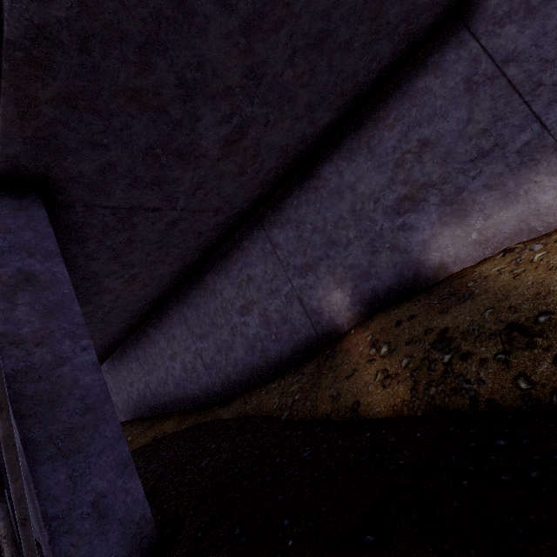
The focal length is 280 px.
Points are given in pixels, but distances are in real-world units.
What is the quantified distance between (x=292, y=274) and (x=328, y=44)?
3.47 metres

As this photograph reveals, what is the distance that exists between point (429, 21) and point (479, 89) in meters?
0.97

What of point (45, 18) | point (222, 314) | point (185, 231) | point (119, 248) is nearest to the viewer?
point (45, 18)

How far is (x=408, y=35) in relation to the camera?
328 centimetres

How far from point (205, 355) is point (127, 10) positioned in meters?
7.09

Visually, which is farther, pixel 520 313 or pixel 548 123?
pixel 548 123

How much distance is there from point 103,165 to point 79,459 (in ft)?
9.06

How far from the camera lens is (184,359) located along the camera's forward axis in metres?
8.42

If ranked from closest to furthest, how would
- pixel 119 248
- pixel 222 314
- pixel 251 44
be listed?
pixel 251 44 < pixel 119 248 < pixel 222 314

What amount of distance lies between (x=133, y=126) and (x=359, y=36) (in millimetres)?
2543

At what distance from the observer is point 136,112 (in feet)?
8.60

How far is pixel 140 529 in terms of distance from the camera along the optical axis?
2.19 meters

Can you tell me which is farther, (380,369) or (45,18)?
(380,369)

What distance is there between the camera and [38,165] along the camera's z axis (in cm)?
266

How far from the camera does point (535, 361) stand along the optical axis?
183 cm

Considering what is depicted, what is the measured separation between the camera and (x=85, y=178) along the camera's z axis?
304 cm

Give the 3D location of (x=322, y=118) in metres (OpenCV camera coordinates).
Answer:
(0.62, -2.27, 3.96)

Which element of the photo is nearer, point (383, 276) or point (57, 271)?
point (57, 271)

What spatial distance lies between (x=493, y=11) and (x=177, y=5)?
350 cm

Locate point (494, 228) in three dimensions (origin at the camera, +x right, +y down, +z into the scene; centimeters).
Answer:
(265, -61, 342)

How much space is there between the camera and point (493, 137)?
329 cm

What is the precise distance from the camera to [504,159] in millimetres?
3268

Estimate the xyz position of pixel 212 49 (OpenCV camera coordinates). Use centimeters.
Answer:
(-57, -199, 241)
